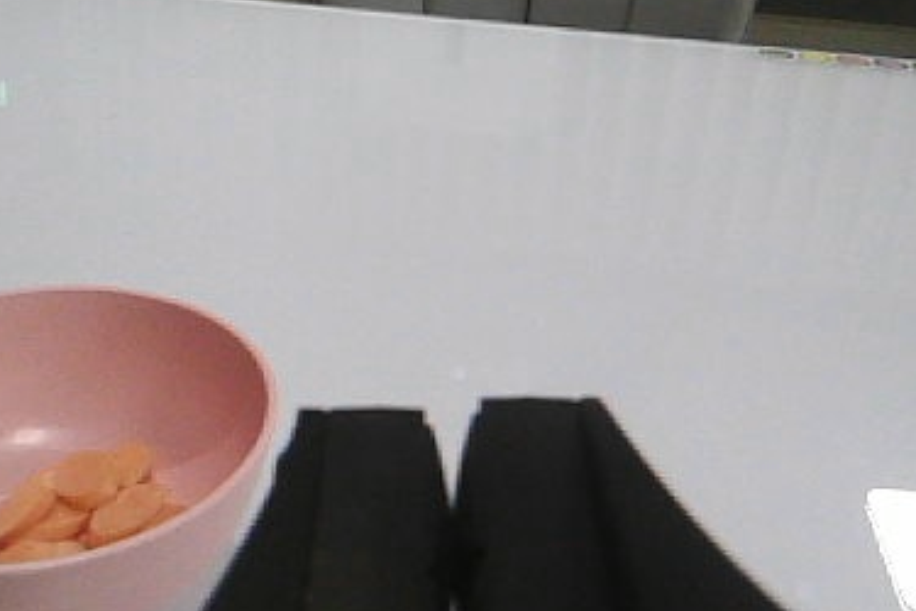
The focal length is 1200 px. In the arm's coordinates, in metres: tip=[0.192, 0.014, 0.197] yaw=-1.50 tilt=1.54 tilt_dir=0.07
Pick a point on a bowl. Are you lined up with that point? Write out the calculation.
Bowl: at (23, 460)
Where the gripper would land, going straight down: (454, 497)
Offset right in the image: about -0.127 m
Offset up in the image: about 0.218 m
Image right, in the arm's axes = (cos(yaw), sin(yaw)) = (cos(-1.50), sin(-1.50)) = (0.071, -0.997)
Image up, in the arm's axes = (-sin(yaw), cos(yaw)) = (0.997, 0.071)
Move = offset right * image right + offset up * image up = -0.127 * (0.071, -0.997) + 0.218 * (0.997, 0.071) = (0.208, 0.142) m
Goal = tip + move = (0.192, 0.014) + (0.208, 0.142) = (0.400, 0.156) m
Length of the move = sqrt(0.208^2 + 0.142^2) = 0.252 m
Lined up (within 0.02 m)? 0.252 >= 0.02, so no
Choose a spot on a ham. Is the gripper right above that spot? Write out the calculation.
Ham: at (52, 502)
Where the gripper would land, going straight down: (454, 497)
Offset right in the image: about -0.114 m
Offset up in the image: about 0.203 m
Image right, in the arm's axes = (cos(yaw), sin(yaw)) = (cos(-1.50), sin(-1.50)) = (0.071, -0.997)
Image up, in the arm's axes = (-sin(yaw), cos(yaw)) = (0.997, 0.071)
Move = offset right * image right + offset up * image up = -0.114 * (0.071, -0.997) + 0.203 * (0.997, 0.071) = (0.194, 0.128) m
Goal = tip + move = (0.192, 0.014) + (0.194, 0.128) = (0.386, 0.142) m
Length of the move = sqrt(0.194^2 + 0.128^2) = 0.232 m
Lined up (within 0.02 m)? 0.232 >= 0.02, so no
